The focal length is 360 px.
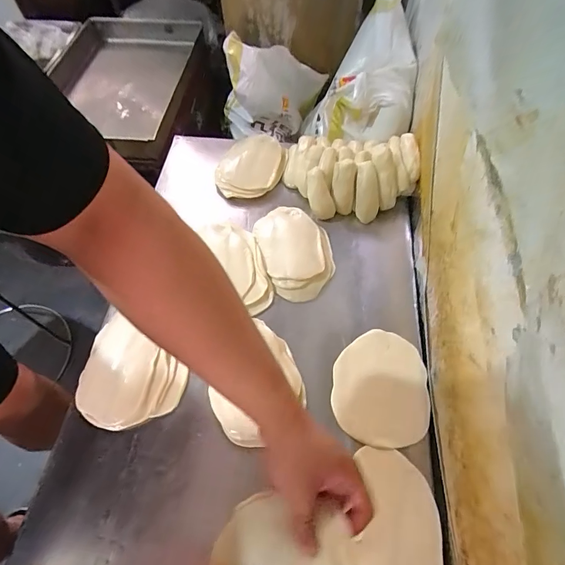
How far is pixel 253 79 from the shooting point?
3.463 ft

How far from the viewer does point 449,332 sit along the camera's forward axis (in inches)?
22.39

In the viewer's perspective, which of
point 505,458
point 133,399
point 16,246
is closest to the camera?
point 505,458

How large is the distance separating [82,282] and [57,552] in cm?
103.5

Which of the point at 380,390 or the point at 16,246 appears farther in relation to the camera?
the point at 16,246

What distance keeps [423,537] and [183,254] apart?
521 millimetres

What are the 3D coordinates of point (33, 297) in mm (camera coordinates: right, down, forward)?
(-908, 55, 1327)

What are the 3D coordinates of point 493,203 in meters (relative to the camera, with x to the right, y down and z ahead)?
(0.275, -0.103, 0.475)

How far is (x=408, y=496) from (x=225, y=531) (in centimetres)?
29.7

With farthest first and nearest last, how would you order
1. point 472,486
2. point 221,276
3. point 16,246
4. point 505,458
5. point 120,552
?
point 16,246 > point 120,552 > point 472,486 > point 505,458 > point 221,276

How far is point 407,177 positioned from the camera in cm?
81.3

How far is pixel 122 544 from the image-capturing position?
1.670 ft

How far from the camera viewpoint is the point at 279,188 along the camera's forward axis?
2.883 ft

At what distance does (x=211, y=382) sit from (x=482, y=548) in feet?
1.23

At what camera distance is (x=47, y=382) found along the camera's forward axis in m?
0.75

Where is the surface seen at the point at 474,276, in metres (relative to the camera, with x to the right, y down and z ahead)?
(0.269, -0.009, 0.511)

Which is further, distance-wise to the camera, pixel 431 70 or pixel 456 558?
pixel 431 70

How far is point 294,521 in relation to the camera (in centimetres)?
37.5

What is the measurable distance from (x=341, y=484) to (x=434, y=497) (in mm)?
264

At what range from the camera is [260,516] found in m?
0.39

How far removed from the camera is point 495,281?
43.8 cm

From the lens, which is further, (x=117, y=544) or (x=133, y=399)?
(x=133, y=399)
